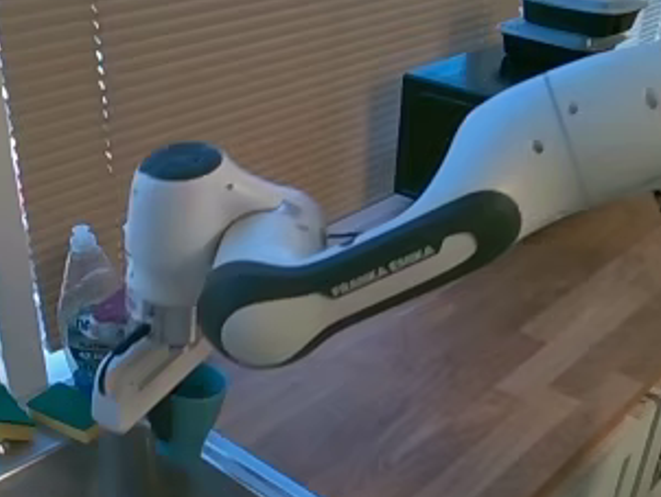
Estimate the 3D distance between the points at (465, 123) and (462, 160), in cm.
4.4
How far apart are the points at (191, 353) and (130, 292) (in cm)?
11.4
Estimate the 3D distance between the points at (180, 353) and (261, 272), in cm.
21.4
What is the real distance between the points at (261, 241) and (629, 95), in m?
0.293
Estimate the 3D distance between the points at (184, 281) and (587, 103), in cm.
35.5
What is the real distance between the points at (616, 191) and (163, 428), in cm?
50.7
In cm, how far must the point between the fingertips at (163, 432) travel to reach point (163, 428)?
2.8
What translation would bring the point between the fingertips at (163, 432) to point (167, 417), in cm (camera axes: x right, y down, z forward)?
0.8, -2.1, -3.7
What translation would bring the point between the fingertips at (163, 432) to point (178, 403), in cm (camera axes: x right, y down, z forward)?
1.9, -3.4, -2.7
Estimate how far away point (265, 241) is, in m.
0.723
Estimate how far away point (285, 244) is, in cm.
72.5
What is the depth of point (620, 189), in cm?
66.4
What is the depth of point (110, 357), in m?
0.792
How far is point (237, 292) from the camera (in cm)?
68.7
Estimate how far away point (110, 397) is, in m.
0.815
